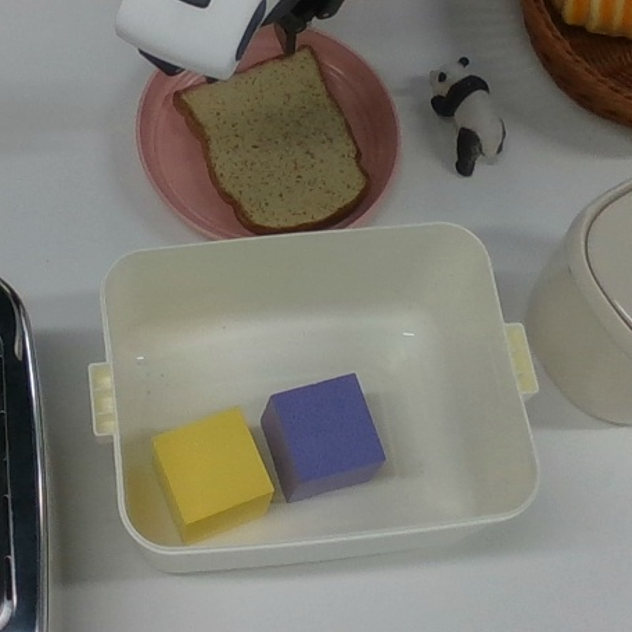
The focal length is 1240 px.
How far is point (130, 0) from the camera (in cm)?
60.3
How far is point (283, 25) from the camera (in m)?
0.744
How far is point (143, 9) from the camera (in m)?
0.602
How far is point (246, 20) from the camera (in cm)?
59.4
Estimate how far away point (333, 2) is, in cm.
74.8
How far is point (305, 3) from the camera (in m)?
0.764
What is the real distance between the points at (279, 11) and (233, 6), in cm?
8.3
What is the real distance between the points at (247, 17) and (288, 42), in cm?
20.1
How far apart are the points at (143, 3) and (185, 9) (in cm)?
2.1
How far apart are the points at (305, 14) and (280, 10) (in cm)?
10.0
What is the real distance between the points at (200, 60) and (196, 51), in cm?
0.4
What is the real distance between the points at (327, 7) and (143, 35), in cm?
19.0
